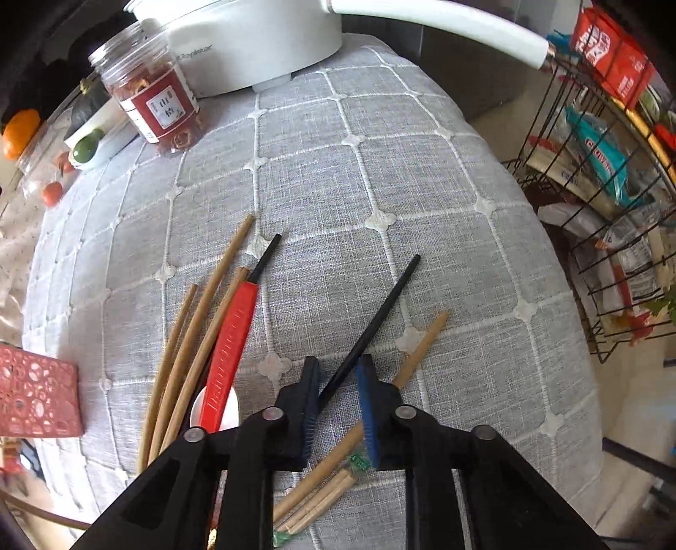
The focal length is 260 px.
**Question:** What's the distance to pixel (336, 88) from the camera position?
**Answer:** Around 18.7 cm

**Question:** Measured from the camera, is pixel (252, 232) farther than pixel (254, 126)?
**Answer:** No

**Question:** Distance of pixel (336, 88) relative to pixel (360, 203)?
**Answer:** Around 14.6 cm

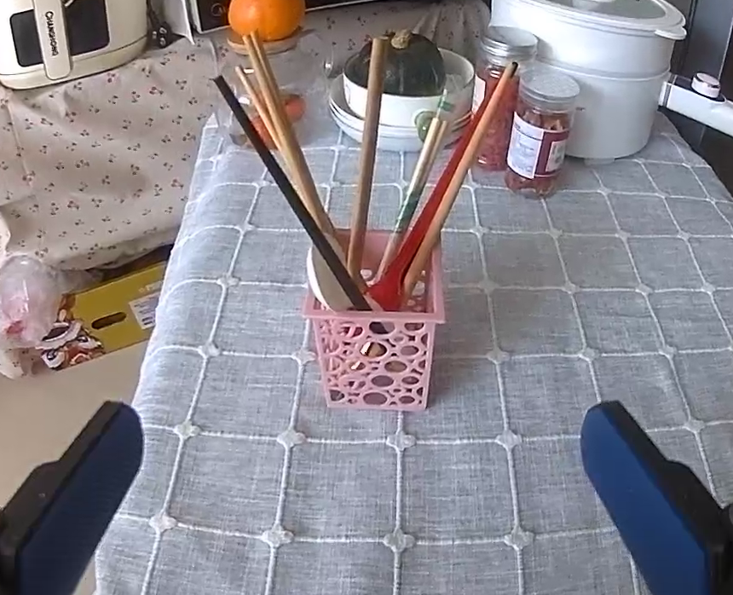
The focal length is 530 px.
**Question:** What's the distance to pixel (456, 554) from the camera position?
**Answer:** Around 27.8 cm

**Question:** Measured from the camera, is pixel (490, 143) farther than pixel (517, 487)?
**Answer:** Yes

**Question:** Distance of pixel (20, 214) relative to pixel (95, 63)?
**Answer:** Around 22.9 cm

